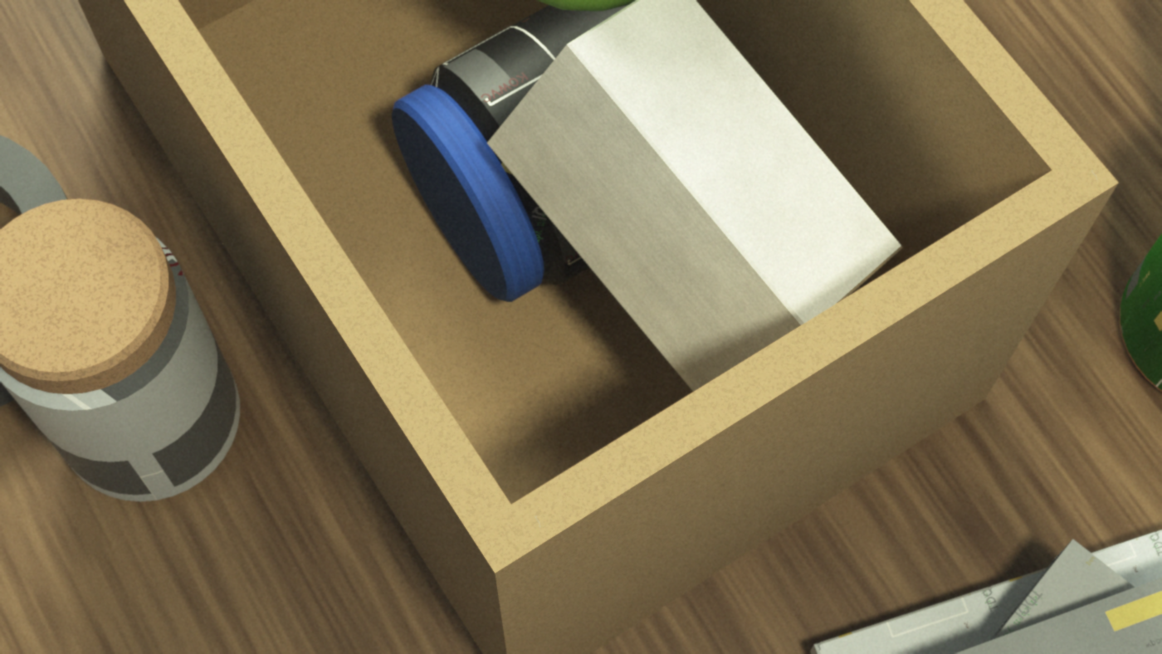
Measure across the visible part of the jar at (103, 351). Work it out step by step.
Actual size ≈ 6.1 cm
Endpoints: (12, 395), (199, 306)
Apparent size = √((199 − 12)² + (395 − 306)²) = 207 px
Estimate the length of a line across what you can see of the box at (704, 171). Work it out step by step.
Actual size ≈ 7.7 cm
Endpoints: (590, 267), (783, 106)
Apparent size = √((783 − 590)² + (267 − 106)²) = 251 px
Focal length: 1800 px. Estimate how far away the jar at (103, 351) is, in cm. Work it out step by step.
Distance = focal length × actual size ÷ apparent size = 1800 × 6.1 ÷ 207 = 53.0 cm
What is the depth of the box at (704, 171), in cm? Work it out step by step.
Distance = focal length × actual size ÷ apparent size = 1800 × 7.7 ÷ 251 = 55.2 cm
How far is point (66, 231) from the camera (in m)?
0.538
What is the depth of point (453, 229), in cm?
63.8
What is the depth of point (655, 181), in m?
0.521
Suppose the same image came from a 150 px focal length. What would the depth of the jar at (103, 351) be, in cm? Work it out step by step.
Distance = focal length × actual size ÷ apparent size = 150 × 6.1 ÷ 207 = 4.4 cm
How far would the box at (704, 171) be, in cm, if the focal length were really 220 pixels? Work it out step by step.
Distance = focal length × actual size ÷ apparent size = 220 × 7.7 ÷ 251 = 6.7 cm
